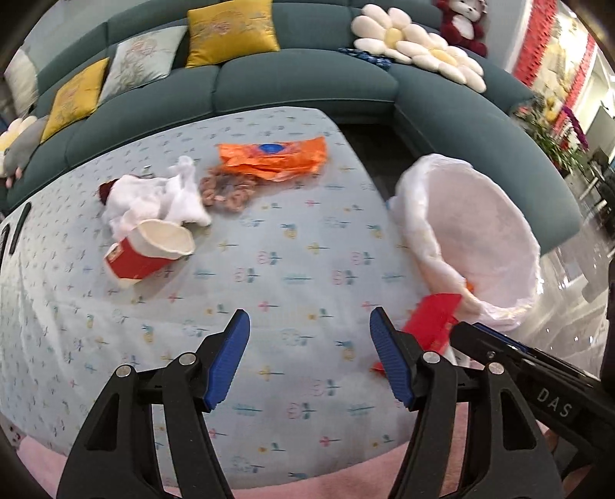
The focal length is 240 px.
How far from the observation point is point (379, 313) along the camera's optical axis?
110mm

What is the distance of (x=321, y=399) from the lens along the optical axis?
172 mm

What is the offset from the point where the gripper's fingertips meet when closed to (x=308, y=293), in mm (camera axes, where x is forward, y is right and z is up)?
(92, 1, -7)

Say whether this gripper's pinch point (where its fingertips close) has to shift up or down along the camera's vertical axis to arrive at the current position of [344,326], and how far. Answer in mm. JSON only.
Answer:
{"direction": "down", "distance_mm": 35}

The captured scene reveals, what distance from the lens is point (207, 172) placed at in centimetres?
30.4

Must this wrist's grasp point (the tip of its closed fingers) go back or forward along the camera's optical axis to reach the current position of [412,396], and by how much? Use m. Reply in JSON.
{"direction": "back", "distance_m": 0.070}

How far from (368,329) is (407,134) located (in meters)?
0.82

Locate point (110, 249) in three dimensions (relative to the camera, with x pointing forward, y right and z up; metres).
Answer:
(0.185, -0.208, 0.000)

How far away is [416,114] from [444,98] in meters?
0.15

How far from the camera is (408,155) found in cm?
105.3

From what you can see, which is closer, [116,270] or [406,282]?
[116,270]

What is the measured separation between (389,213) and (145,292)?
299mm

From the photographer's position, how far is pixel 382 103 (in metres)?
0.76

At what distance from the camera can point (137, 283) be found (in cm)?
21.4

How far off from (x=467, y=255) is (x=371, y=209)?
0.906ft

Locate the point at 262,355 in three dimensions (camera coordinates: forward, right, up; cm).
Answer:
(19.0, -4.0, -9.3)

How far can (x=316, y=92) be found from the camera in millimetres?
689

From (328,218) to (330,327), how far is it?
0.12 meters

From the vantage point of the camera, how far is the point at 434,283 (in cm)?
22.2

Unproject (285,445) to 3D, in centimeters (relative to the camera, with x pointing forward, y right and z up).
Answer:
(14.8, -1.9, -16.6)

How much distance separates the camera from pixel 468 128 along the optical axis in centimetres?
52.8

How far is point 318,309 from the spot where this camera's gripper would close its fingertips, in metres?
0.09

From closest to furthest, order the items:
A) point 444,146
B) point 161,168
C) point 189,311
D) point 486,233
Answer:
1. point 189,311
2. point 161,168
3. point 486,233
4. point 444,146

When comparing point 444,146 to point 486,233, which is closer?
point 486,233

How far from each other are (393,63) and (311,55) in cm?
41.2

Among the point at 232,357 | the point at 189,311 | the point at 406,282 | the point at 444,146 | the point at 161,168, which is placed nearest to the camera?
the point at 232,357

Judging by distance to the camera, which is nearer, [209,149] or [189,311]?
[189,311]
